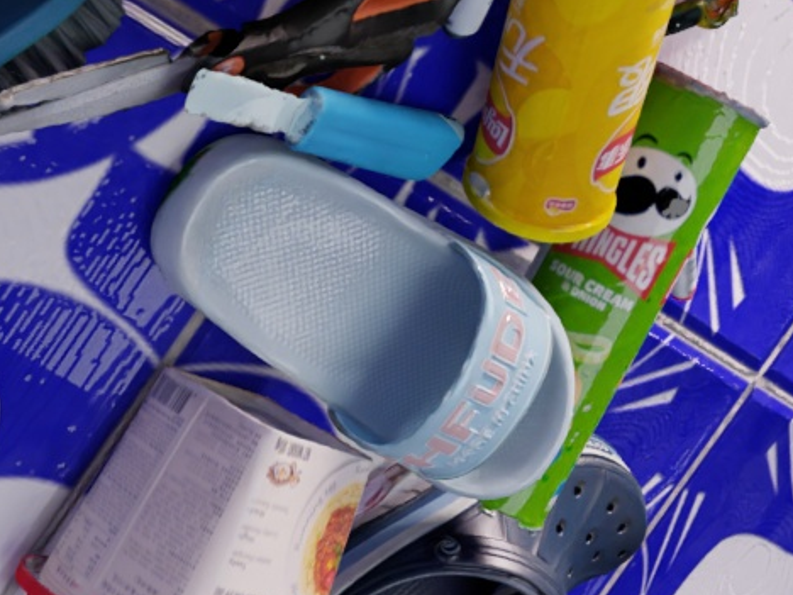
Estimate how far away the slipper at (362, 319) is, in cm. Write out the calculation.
Edges: (161, 206), (568, 428)
Real span parallel to the image plane ≈ 19.8 cm
Span in the image = sqrt((568 - 161)^2 + (428 - 206)^2) = 464 px
Focal length ≈ 1550 px
Depth = focal length * real span / span in the image = 1550 * 19.8 / 464 = 66.1 cm
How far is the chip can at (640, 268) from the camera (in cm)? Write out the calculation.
Edges: (715, 91), (485, 508)
Real span parallel to the image plane ≈ 23.7 cm
Span in the image = sqrt((715 - 485)^2 + (508 - 91)^2) = 476 px
Depth = focal length * real span / span in the image = 1550 * 23.7 / 476 = 77.2 cm
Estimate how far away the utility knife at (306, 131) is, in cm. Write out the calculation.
Edges: (186, 94), (453, 154)
Real span parallel to the image plane ≈ 10.7 cm
Span in the image = sqrt((453 - 186)^2 + (154 - 94)^2) = 274 px
Depth = focal length * real span / span in the image = 1550 * 10.7 / 274 = 60.5 cm
